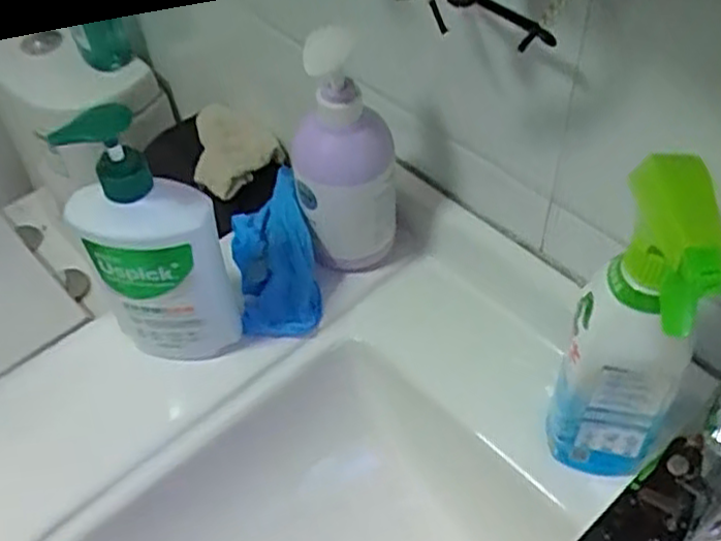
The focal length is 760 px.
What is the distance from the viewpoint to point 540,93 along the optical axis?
0.497 metres

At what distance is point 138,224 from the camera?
492 mm

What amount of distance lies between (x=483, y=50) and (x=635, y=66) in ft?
0.313

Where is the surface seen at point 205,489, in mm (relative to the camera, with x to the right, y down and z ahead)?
(-110, 155, 539)

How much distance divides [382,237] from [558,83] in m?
0.201

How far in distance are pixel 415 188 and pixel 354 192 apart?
0.191 feet

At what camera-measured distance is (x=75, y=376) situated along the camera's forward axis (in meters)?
0.619

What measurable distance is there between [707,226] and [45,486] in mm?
544

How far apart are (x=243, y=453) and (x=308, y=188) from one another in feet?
0.660

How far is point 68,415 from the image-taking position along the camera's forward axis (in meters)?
0.628

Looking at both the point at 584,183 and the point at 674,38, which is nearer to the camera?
the point at 674,38

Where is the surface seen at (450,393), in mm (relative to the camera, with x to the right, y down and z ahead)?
(73, 99, 614)

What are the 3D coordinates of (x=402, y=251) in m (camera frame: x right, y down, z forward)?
(0.035, -0.016, 0.639)

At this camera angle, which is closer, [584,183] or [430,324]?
[584,183]

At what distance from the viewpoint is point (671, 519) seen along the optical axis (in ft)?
1.116

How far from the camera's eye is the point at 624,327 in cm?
41.0

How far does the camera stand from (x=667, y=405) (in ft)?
1.453

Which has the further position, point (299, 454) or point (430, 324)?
point (430, 324)

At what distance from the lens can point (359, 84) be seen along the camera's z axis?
1.823 feet

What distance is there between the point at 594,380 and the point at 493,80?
0.216 meters

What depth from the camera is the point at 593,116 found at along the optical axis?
1.618ft

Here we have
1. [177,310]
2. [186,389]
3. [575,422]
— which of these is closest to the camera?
[575,422]

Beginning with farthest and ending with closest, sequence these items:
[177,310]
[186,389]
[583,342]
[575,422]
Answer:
[186,389]
[177,310]
[575,422]
[583,342]
